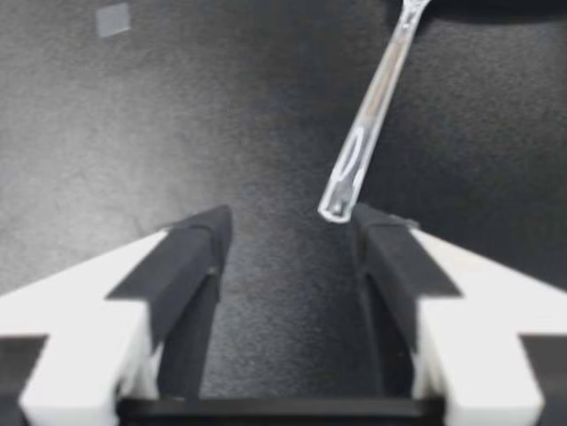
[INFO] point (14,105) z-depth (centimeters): 32.5
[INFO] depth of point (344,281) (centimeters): 27.8
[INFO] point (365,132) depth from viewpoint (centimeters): 28.9
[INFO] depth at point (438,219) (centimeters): 27.7
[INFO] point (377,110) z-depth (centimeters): 29.0
